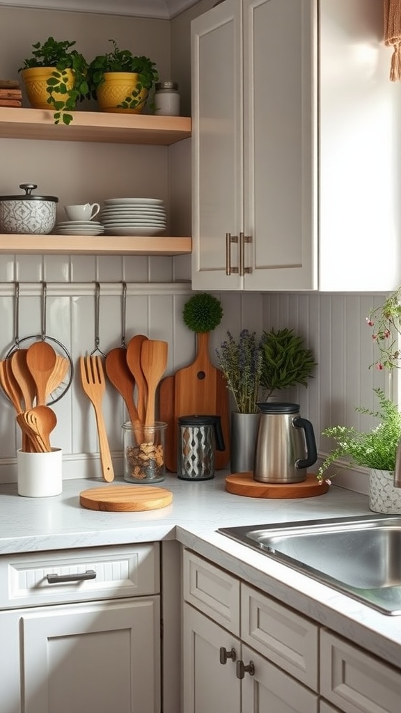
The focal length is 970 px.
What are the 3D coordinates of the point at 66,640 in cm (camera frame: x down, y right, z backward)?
(70, -33, -240)

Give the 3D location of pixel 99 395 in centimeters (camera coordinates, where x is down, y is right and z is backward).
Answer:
(12, -32, -306)

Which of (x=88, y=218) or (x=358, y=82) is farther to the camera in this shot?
(x=88, y=218)

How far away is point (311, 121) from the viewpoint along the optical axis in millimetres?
2303

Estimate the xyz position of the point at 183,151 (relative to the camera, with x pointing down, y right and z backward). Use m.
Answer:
(-0.65, -0.05, -3.09)

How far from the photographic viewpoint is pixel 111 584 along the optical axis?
2.44 meters

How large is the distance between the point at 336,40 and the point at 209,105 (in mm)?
598

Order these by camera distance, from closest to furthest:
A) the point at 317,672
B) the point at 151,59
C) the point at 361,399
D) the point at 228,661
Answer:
the point at 317,672, the point at 228,661, the point at 361,399, the point at 151,59

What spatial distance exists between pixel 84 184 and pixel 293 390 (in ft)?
3.09

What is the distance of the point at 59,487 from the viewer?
2836mm

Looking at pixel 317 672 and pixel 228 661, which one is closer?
pixel 317 672

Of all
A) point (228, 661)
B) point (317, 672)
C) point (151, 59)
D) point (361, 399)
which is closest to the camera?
point (317, 672)

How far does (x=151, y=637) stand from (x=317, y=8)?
160 centimetres

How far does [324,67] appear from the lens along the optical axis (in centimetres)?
230

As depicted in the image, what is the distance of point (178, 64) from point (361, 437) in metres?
1.39

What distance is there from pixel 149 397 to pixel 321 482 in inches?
26.4

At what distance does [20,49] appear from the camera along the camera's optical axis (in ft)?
9.95

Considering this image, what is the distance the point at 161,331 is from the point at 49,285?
403 millimetres

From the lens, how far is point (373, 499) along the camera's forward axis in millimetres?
2467

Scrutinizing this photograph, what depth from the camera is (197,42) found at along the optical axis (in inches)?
114

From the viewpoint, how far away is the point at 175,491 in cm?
287

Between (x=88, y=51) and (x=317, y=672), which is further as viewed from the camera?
(x=88, y=51)

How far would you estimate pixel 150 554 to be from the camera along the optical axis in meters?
2.46
